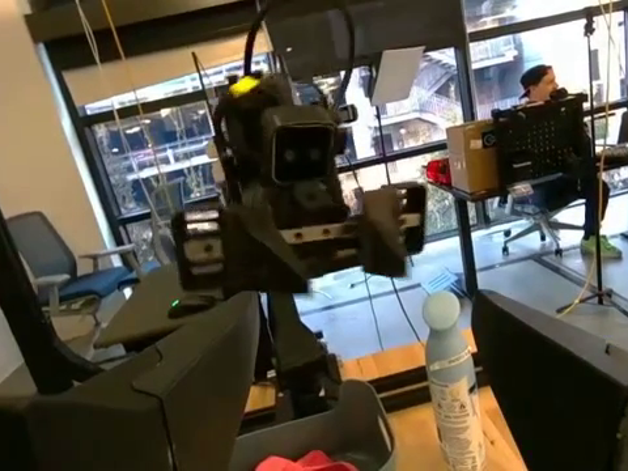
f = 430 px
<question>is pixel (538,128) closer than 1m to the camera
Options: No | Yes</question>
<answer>No</answer>
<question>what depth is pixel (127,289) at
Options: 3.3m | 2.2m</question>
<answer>3.3m</answer>
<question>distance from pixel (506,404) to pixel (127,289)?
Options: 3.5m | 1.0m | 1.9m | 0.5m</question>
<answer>3.5m</answer>
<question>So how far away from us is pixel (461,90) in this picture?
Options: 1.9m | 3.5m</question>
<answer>3.5m</answer>
